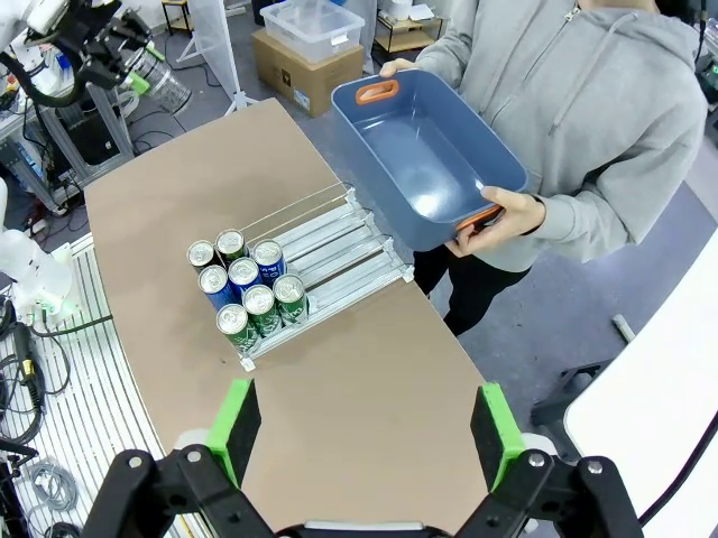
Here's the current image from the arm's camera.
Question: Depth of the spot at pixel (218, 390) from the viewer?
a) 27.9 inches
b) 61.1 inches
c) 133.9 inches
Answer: a

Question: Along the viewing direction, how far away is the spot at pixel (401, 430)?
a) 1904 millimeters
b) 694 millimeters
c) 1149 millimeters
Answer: b

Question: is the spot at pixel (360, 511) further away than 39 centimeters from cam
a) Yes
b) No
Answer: a

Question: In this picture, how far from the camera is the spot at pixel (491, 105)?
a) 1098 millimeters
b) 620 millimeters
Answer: b

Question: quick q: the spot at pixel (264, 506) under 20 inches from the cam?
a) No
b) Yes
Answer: a

